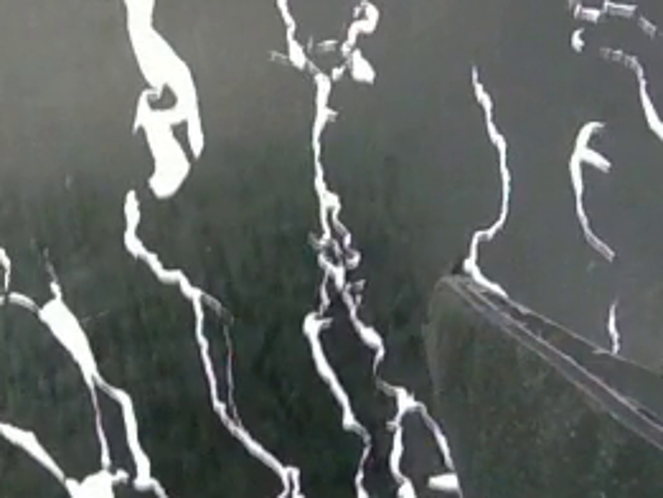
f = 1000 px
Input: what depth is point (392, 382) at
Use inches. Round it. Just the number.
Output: 8
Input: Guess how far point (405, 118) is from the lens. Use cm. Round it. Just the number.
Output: 21
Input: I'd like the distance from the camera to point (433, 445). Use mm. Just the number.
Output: 192
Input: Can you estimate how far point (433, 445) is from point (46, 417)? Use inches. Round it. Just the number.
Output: 3
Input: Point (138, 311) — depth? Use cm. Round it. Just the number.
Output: 19
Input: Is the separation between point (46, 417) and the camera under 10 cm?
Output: No.
